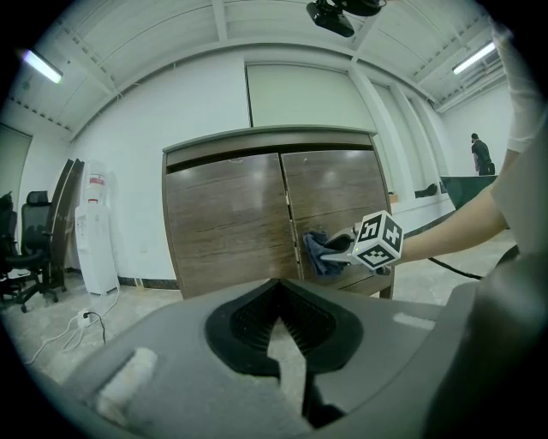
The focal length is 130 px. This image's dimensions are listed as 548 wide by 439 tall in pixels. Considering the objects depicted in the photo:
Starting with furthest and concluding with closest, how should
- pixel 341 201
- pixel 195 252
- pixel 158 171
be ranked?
pixel 158 171 → pixel 341 201 → pixel 195 252

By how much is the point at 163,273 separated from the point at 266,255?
106.5 cm

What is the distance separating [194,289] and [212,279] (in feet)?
0.249

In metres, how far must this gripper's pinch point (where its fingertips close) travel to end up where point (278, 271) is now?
0.268

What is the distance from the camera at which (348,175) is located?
37.7 centimetres

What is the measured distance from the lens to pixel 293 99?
1091 mm

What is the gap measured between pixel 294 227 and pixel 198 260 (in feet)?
0.979

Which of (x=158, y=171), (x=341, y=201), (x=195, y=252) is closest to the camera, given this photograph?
(x=195, y=252)

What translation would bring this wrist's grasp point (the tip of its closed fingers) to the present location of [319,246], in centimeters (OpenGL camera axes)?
(11.2, -2.8, -22.1)

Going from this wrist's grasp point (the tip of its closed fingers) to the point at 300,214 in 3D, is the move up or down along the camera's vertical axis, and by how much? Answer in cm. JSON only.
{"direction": "up", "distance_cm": 5.8}

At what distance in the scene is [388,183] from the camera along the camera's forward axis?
1.160 meters

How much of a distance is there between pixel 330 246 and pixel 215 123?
1.200 metres

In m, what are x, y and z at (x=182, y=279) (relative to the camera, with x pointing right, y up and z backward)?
(-0.285, -0.194, -0.324)

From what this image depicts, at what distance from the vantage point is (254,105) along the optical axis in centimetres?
106.0

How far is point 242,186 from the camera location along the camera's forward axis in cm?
35.1

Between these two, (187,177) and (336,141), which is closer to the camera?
(187,177)

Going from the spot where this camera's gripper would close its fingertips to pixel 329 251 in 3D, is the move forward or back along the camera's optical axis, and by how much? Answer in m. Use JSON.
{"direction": "forward", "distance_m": 0.211}

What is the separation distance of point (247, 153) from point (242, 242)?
26.2 centimetres

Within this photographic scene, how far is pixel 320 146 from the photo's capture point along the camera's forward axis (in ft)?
1.234

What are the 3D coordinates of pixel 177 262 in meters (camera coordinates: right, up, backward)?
(-0.297, -0.142, -0.325)

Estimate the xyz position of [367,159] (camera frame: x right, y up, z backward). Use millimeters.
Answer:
(334, 204, -384)

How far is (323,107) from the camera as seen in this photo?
1115mm

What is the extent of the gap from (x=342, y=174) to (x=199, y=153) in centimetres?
45.5

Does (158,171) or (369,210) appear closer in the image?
(369,210)

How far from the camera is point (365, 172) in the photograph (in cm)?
38.2

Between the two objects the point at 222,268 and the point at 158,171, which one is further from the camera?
the point at 158,171

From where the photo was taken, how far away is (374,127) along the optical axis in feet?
3.825
